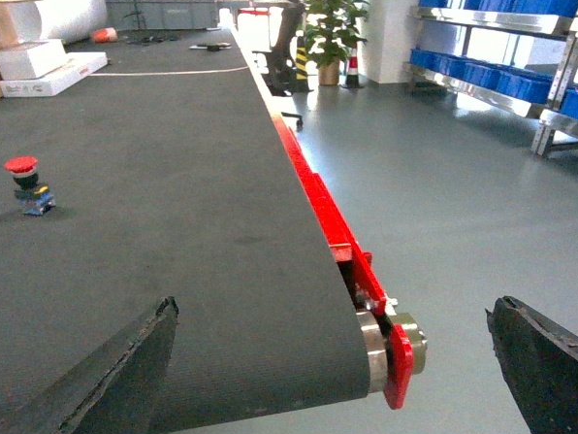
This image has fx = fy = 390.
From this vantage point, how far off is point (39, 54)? 118.0 cm
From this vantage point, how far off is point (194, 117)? 99.2 cm
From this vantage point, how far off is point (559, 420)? 7.6 cm
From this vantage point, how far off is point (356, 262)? 49.5 cm
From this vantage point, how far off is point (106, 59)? 160.9 cm
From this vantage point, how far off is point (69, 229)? 53.7 cm
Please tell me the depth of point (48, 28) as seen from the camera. 167.5 cm
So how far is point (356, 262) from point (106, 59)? 156.2 cm
